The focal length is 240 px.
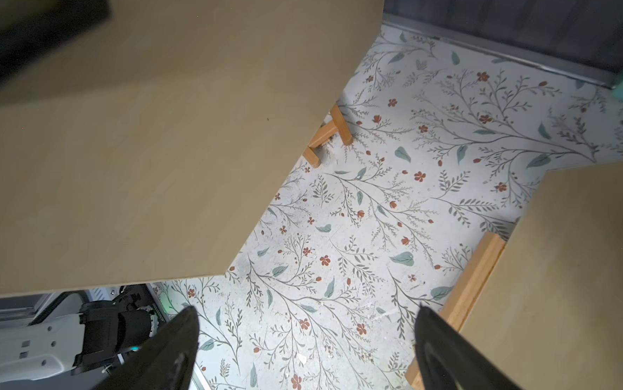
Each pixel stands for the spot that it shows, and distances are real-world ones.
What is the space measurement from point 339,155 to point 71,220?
37.2 centimetres

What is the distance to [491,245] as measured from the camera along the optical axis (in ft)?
0.936

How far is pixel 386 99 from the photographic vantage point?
0.440m

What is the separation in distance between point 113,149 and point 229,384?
412 mm

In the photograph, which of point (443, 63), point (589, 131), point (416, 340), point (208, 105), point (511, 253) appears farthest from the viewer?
point (443, 63)

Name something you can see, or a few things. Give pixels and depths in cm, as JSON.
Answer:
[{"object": "large pale plywood board", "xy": [146, 125], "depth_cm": 13.6}, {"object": "floral-patterned tabletop", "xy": [350, 213], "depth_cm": 40.5}]

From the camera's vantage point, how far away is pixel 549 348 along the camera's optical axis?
204 millimetres

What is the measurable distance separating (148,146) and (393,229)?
1.105ft

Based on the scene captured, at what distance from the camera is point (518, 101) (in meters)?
0.365

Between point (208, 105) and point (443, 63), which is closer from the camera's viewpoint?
point (208, 105)

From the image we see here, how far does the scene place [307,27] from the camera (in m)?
0.208

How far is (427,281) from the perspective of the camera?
345 mm

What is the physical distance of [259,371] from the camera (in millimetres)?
385

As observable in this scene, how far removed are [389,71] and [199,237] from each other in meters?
0.433

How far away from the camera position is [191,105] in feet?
0.498

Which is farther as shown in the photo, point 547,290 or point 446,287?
point 446,287

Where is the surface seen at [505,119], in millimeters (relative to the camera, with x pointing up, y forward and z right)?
(110, 365, 301)

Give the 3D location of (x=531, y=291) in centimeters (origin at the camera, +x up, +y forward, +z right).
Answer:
(-8.8, 23.8, 21.6)
